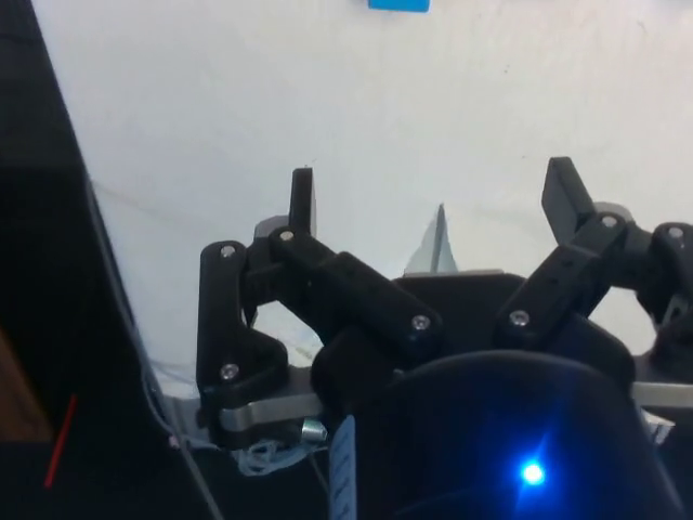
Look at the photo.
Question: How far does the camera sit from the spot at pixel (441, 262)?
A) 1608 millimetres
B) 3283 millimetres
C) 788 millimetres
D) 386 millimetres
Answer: C

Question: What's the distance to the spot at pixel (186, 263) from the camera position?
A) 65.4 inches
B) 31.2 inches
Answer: B

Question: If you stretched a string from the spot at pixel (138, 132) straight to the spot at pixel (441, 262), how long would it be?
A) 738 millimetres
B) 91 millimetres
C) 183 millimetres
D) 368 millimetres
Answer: D

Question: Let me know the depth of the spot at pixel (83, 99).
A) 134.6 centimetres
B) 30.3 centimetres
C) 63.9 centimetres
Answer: C

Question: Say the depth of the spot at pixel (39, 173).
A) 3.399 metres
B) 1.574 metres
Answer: B

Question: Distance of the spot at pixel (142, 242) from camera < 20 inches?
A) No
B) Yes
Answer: A

